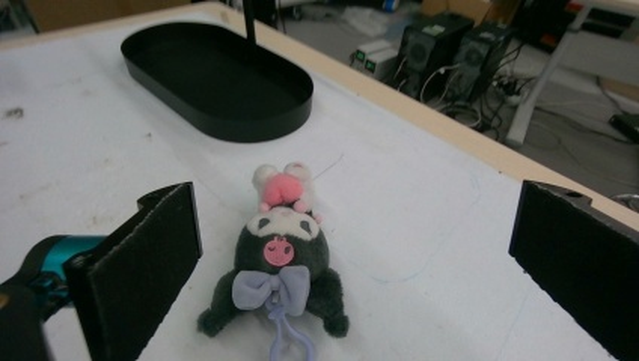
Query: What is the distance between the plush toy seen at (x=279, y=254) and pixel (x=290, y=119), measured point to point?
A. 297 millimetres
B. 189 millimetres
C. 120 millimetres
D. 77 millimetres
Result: B
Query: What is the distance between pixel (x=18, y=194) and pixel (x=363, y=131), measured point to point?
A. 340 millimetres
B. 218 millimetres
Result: A
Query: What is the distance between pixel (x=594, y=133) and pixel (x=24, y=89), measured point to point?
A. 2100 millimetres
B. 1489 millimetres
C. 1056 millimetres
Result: A
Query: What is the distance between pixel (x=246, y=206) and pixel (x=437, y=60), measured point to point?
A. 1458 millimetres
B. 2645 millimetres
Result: A
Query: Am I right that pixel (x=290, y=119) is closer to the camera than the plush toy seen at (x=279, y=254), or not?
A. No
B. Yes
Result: A
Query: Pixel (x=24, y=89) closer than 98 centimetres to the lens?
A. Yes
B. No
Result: A
